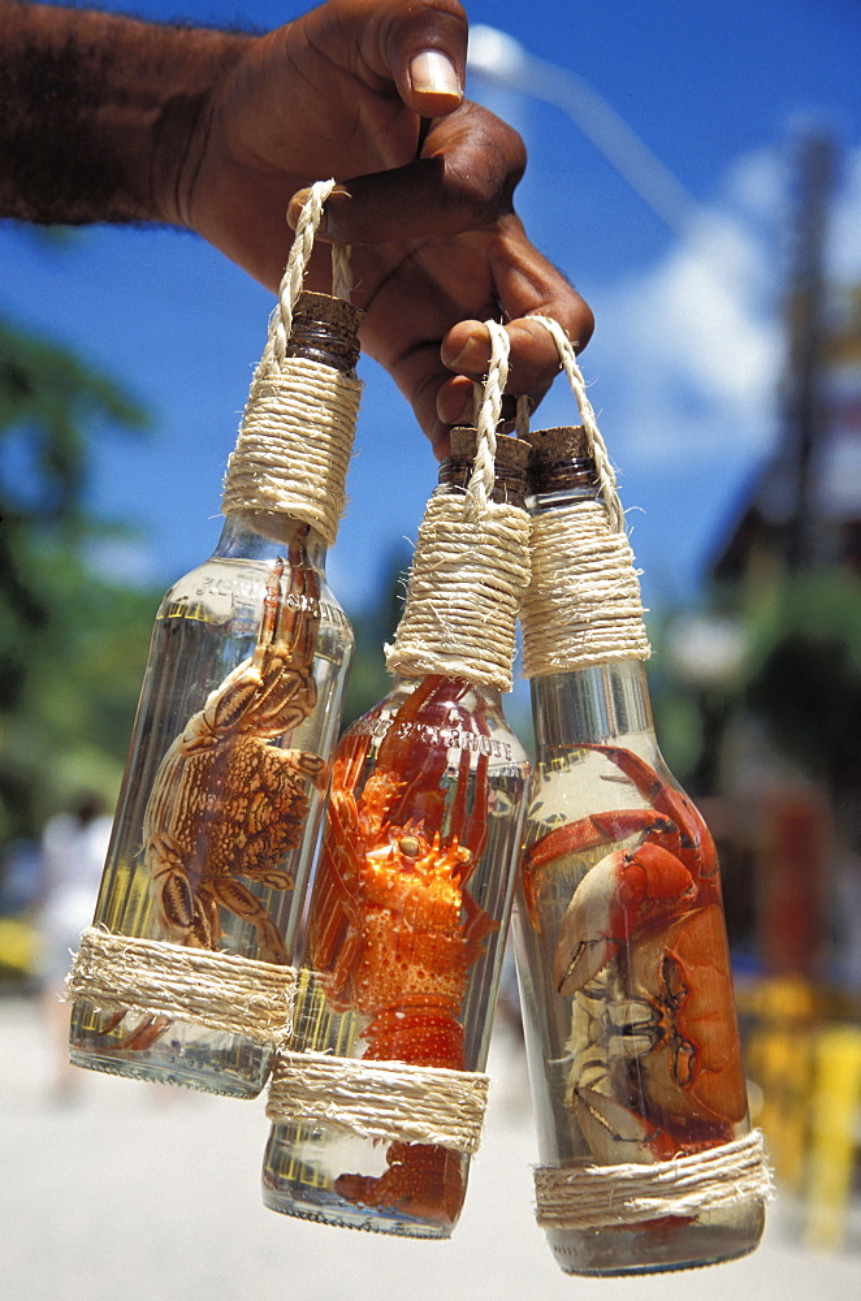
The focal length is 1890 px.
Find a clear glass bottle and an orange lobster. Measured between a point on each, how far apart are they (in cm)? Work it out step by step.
Clear glass bottle: pixel (626, 951), depth ≈ 52.6 cm
Orange lobster: pixel (402, 921), depth ≈ 51.5 cm
Offset across the image ≈ 6.3 cm
Depth offset = 52.6 − 51.5 = 1.1 cm
Distance = √(offset across the image² + depth offset²) = √(6.3² + 1.1²) = 6.4 cm
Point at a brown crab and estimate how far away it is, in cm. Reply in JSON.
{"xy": [241, 778], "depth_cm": 51.8}
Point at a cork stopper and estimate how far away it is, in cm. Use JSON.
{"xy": [502, 465], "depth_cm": 55.0}
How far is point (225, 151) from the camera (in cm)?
64.3
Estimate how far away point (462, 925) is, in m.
0.52
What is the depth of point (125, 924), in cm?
51.9
